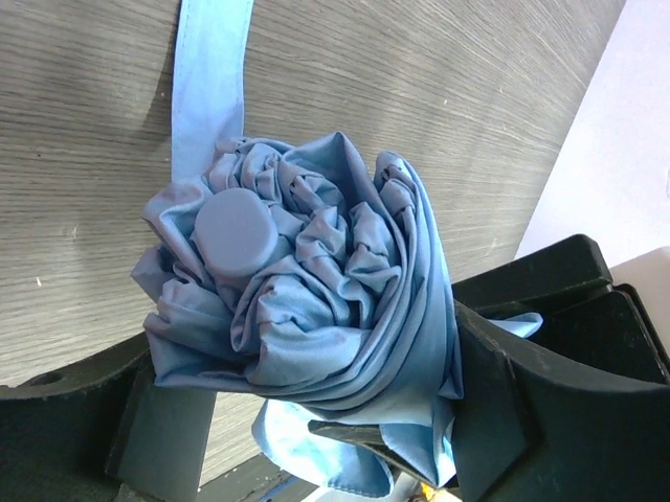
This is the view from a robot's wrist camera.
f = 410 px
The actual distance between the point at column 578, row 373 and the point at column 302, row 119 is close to 18 centimetres.
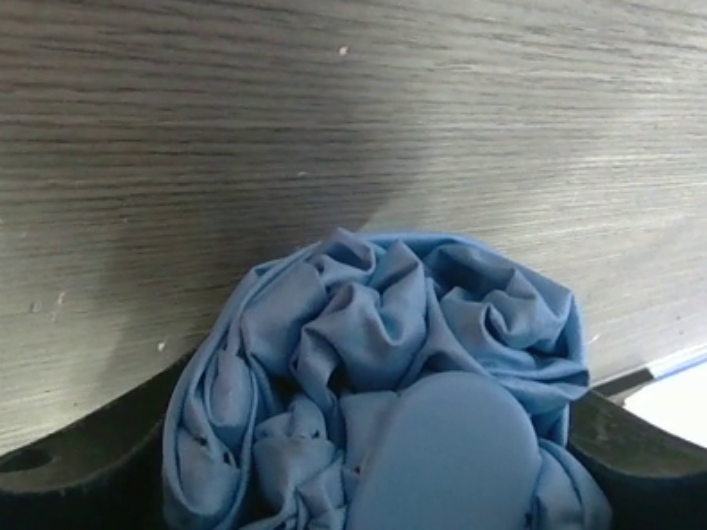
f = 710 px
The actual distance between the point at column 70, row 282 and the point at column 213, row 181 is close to 3 centimetres.
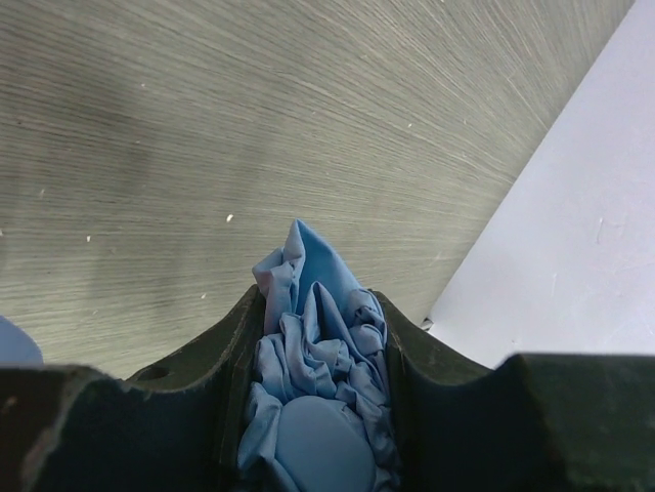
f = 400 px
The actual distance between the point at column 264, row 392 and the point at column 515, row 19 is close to 39 centimetres.
